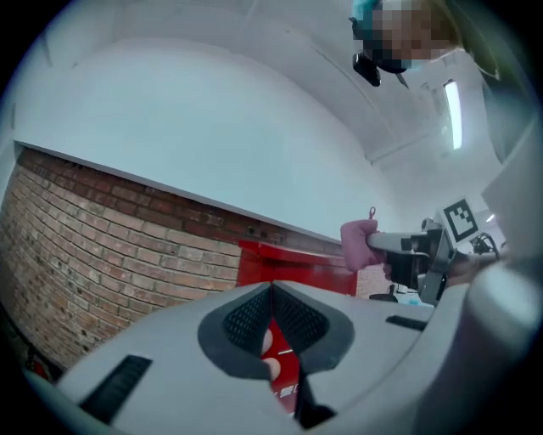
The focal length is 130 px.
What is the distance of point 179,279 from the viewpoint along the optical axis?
46.2 cm

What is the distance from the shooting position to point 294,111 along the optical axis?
90.1 centimetres

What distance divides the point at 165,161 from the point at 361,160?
202.0 centimetres

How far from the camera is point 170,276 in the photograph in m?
0.45

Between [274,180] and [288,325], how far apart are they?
622 millimetres

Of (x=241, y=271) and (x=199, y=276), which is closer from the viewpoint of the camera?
(x=241, y=271)

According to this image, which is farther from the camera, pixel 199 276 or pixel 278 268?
pixel 199 276

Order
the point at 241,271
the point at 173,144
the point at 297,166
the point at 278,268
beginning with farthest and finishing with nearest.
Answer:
the point at 297,166, the point at 173,144, the point at 241,271, the point at 278,268

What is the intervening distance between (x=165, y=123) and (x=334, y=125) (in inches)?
66.24

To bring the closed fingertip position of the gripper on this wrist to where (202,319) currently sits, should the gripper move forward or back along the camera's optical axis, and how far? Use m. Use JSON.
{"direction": "back", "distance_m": 0.059}

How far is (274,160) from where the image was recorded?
2.189ft

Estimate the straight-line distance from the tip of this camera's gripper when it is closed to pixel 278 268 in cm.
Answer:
12.5

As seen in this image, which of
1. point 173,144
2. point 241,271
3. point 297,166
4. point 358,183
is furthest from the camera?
point 358,183

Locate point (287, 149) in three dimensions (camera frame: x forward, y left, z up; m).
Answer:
(0.736, -0.104, 0.423)

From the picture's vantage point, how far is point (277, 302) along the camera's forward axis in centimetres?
9.8

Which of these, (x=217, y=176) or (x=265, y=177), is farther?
(x=265, y=177)

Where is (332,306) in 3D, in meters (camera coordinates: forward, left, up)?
(0.061, -0.036, -0.051)

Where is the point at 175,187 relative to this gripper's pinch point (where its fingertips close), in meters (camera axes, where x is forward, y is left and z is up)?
(0.304, 0.368, 0.170)

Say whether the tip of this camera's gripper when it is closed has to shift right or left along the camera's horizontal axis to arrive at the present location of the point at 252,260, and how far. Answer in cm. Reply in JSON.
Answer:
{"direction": "left", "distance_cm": 4.7}

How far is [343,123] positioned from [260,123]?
63.15 inches

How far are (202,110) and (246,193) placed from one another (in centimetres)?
52.5

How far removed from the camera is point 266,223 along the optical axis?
0.72 metres

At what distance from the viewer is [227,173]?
527 millimetres

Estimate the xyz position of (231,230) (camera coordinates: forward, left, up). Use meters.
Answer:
(0.622, 0.195, -0.062)

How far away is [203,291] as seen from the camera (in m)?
0.50

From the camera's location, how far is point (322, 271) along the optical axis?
0.889 ft

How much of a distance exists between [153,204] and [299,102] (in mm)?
1458
